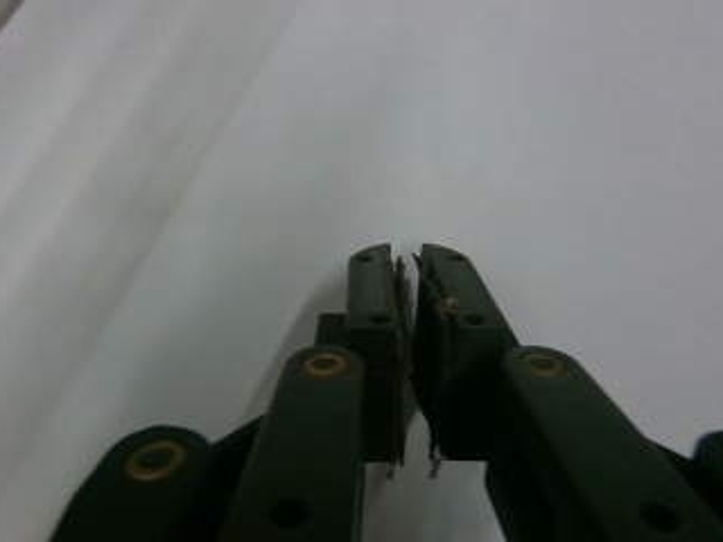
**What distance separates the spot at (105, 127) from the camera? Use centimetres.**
12.1 centimetres.

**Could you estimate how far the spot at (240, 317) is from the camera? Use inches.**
About 4.4 inches from the camera.

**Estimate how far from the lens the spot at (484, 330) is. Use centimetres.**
Somewhere near 7.4 centimetres.

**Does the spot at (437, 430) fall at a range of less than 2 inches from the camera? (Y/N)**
N

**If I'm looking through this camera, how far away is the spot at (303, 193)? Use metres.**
Its depth is about 0.119 metres.

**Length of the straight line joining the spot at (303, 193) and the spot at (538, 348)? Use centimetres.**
They're about 6.8 centimetres apart.

